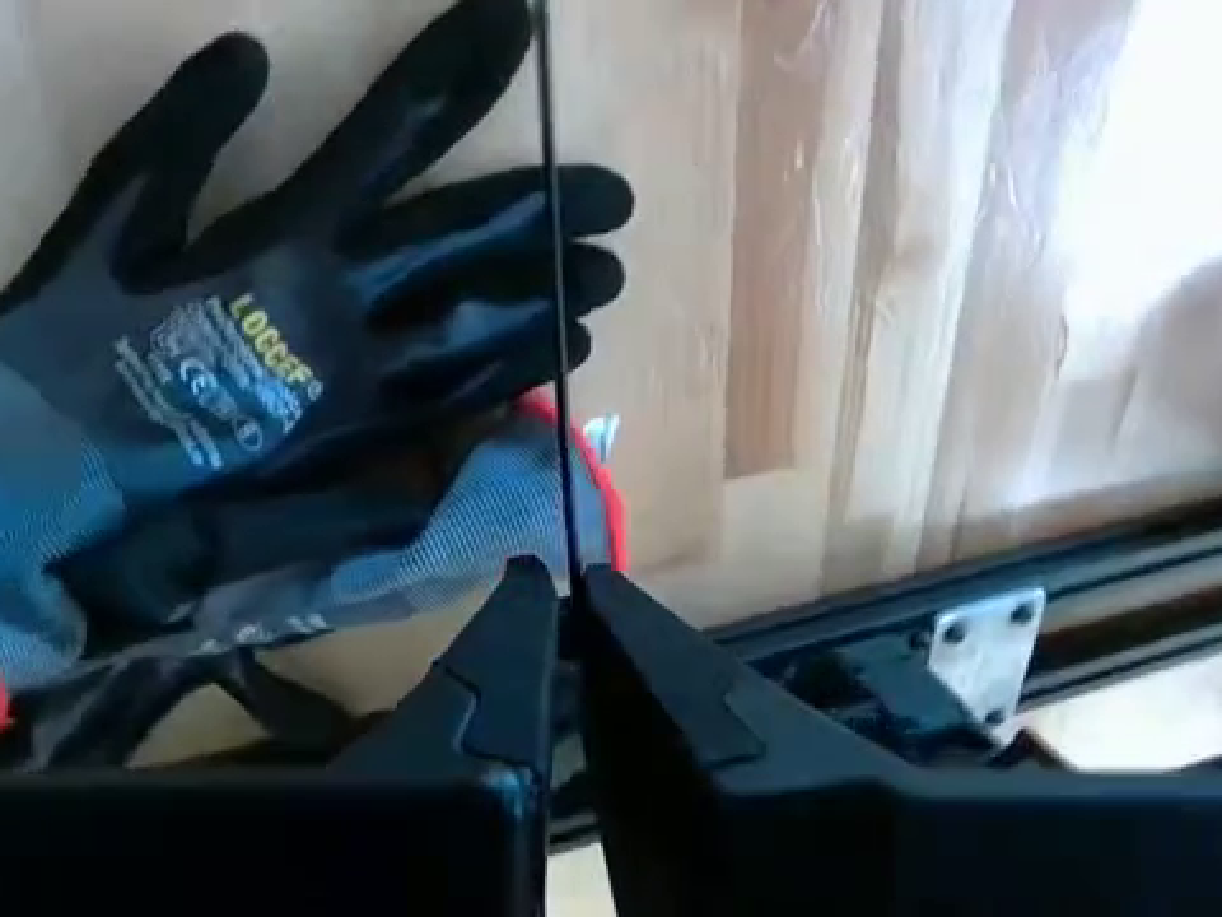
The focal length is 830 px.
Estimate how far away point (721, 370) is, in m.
0.268
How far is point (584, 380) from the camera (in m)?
0.257
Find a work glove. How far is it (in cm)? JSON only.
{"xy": [179, 368], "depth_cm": 20.7}
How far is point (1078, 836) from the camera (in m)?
0.034
